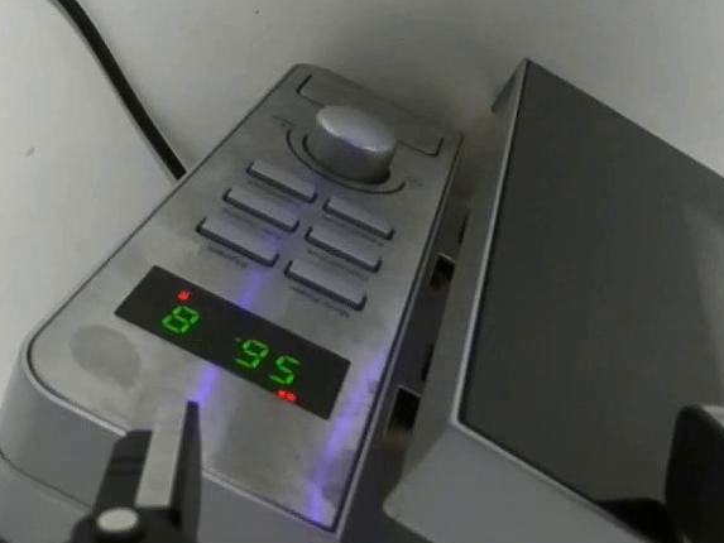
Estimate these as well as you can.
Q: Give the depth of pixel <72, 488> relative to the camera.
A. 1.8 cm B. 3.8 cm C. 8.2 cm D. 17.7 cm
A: D
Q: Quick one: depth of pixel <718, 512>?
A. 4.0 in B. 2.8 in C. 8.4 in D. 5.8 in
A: D
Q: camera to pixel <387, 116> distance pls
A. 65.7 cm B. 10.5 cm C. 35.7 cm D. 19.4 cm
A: C
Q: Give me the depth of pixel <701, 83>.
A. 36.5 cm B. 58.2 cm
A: A
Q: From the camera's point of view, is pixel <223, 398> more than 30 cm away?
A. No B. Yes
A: A
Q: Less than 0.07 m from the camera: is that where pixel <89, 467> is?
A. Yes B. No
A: B
